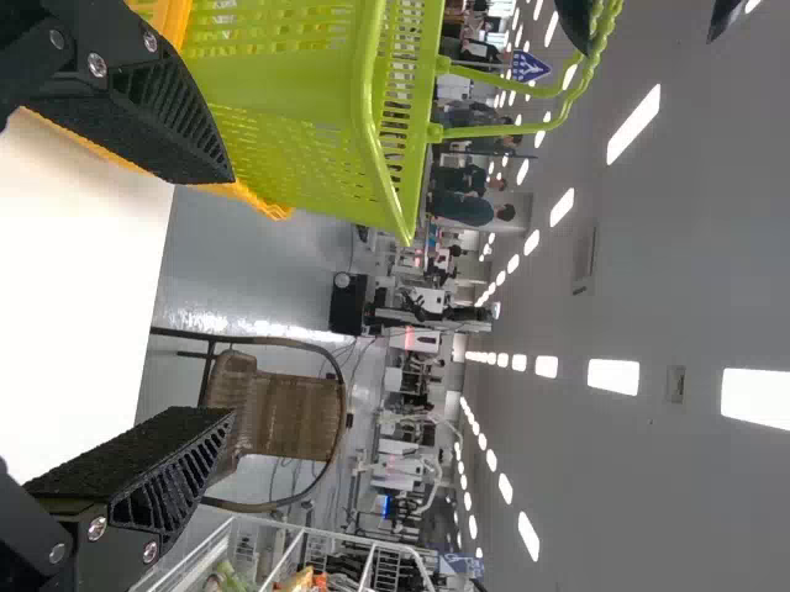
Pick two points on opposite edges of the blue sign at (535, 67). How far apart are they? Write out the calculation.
Physical span ≈ 48.7 cm
Edges: (513, 65), (551, 69)
Span in the image = √((551 - 513)² + (69 - 65)²) = 38 px
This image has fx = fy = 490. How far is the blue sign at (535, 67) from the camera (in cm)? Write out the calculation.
Distance from the camera = focal length × physical span / span in the image = 490 × 48.7 / 38 = 628.0 cm
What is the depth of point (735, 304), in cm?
281.8
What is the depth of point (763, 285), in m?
2.591
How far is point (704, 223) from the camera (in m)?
3.275
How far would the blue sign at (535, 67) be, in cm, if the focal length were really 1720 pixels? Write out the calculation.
Distance from the camera = focal length × physical span / span in the image = 1720 × 48.7 / 38 = 2204.3 cm
